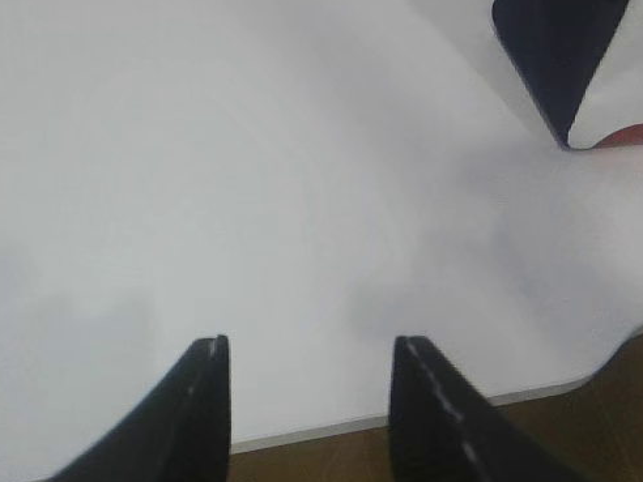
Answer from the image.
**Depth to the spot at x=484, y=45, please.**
0.380 meters.

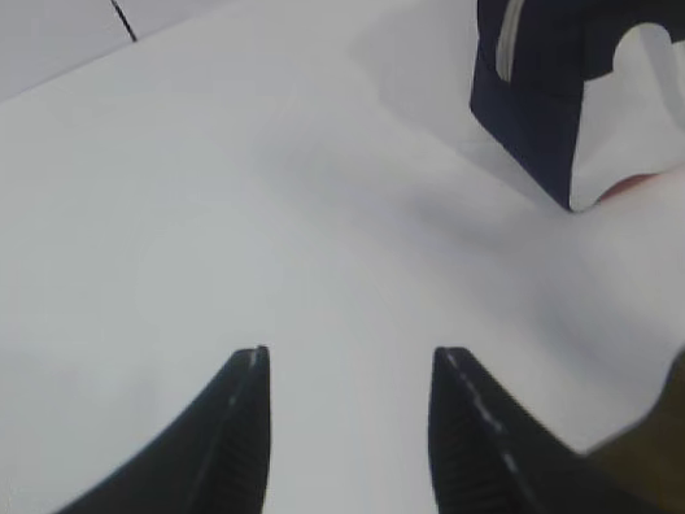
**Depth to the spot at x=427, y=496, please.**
0.340 meters.

